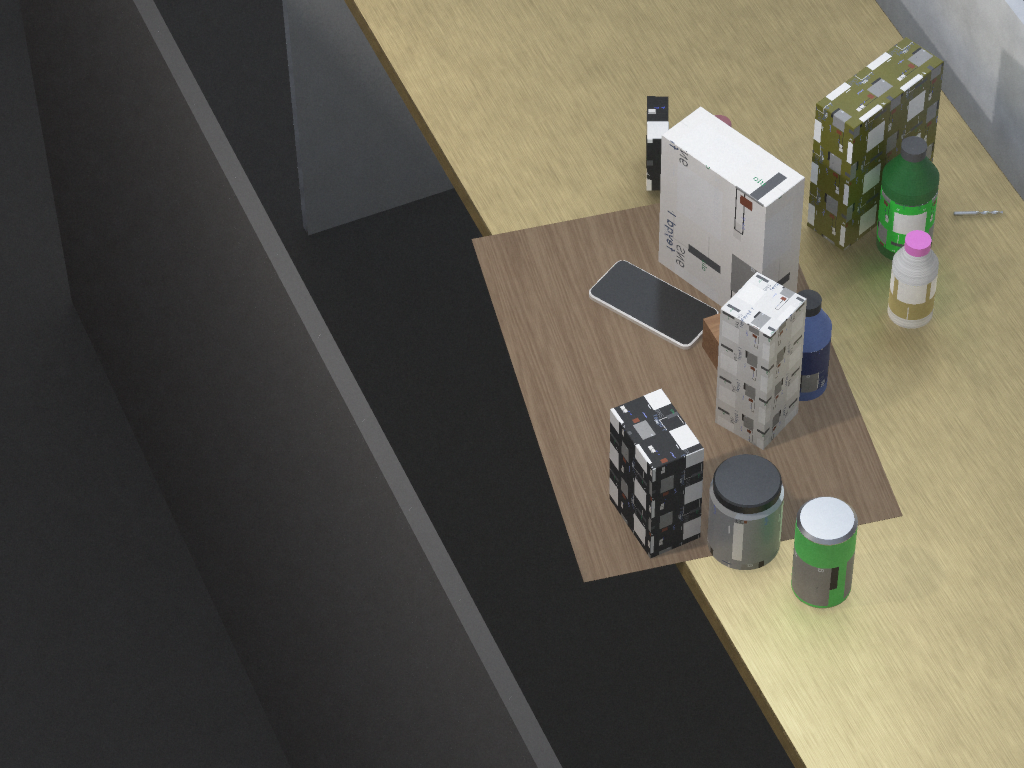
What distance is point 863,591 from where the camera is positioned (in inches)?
144.26

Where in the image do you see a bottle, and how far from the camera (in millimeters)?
(913, 282), 3850 millimeters

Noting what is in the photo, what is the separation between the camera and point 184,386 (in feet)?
13.653

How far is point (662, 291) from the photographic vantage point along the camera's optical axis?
3.943 metres

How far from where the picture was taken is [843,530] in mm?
3565

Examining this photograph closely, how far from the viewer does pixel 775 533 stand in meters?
3.652

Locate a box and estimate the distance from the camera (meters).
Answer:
(655, 138), 3.994 meters

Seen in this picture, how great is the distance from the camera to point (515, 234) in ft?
13.181

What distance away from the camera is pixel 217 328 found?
3.808 metres

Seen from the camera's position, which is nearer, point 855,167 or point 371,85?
point 855,167

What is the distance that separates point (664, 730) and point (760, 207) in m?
0.902

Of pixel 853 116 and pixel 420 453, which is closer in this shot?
pixel 853 116

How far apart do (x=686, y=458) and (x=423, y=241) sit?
1.418 meters

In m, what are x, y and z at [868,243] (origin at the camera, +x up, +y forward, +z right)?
(0.168, 4.000, 0.427)

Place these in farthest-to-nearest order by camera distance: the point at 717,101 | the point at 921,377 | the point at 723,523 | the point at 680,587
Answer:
the point at 680,587, the point at 717,101, the point at 921,377, the point at 723,523

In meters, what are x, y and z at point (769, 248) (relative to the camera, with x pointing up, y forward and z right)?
(0.155, 3.808, 0.294)

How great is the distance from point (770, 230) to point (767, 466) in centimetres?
30.5

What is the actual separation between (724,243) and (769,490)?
37.0 centimetres

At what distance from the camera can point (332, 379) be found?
10.800ft
